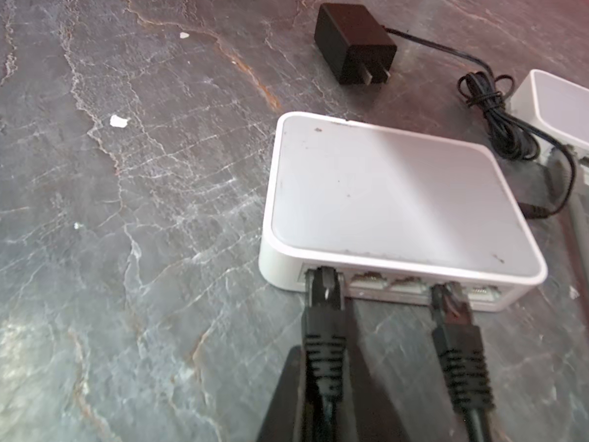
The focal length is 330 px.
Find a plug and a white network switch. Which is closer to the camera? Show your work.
Plug: pixel (355, 44), depth ≈ 19.4 cm
White network switch: pixel (394, 206), depth ≈ 12.4 cm
Compare the depths: 12.4 < 19.4
Closer to the camera: white network switch
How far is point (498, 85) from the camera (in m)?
0.252
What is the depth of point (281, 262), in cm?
10.7
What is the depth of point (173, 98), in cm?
17.0
